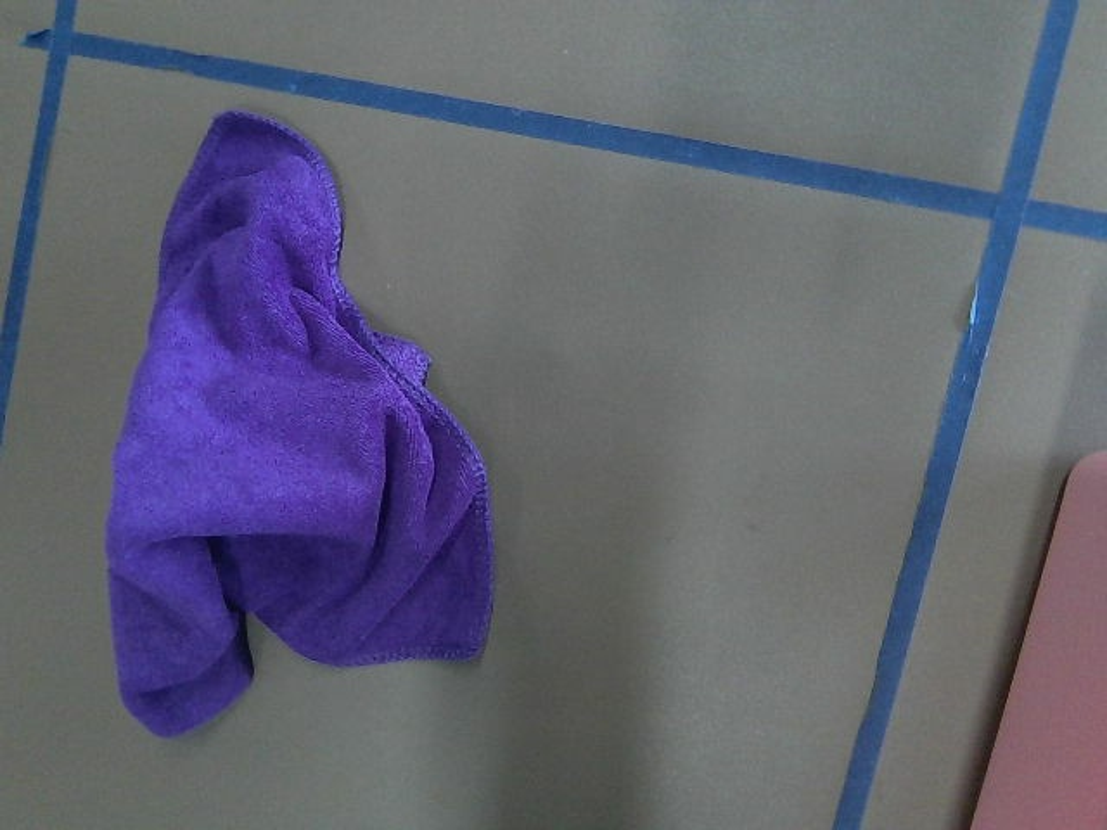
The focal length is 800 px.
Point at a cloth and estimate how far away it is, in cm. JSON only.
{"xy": [296, 450], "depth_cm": 29.6}
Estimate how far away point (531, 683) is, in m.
0.331
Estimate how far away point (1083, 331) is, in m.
0.291
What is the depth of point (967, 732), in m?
0.304
